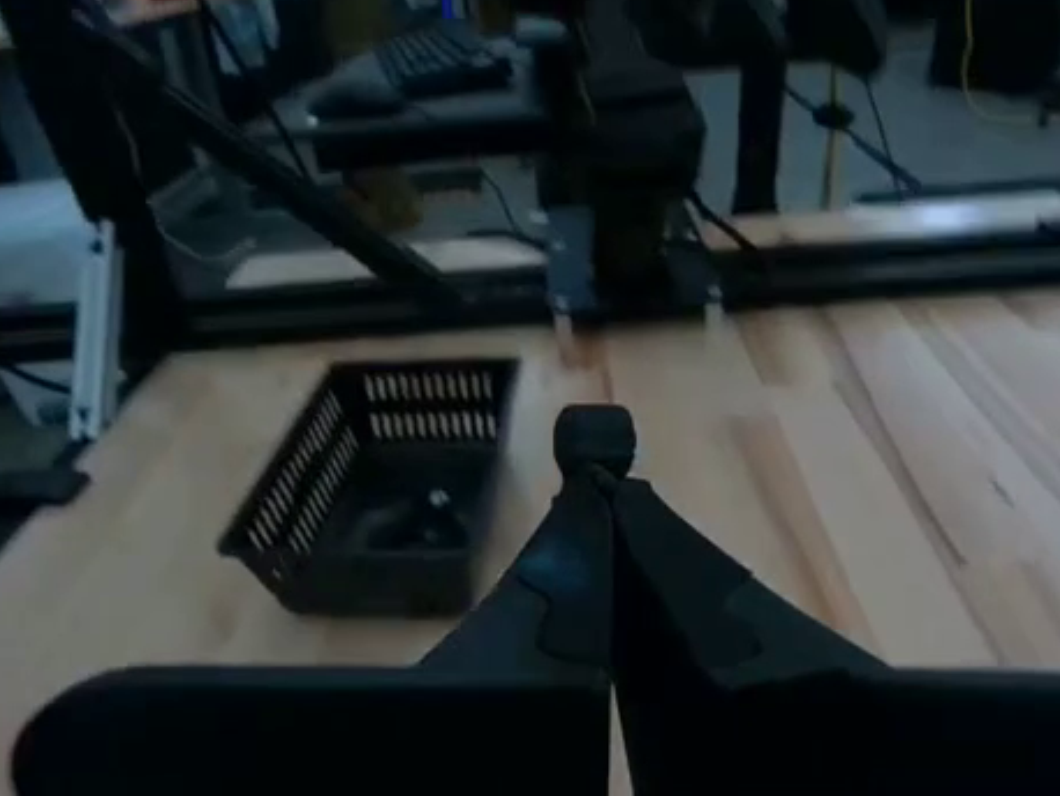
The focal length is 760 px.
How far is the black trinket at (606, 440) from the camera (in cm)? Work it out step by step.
Real size ≈ 1.3 cm
Edge pixels: (554, 440), (635, 440)
Apparent size = 635 − 554 = 81 px
Distance = focal length × real size ÷ apparent size = 760 × 1.3 ÷ 81 = 12.2 cm
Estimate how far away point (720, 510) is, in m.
0.379
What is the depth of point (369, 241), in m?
0.532
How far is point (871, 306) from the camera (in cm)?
54.5
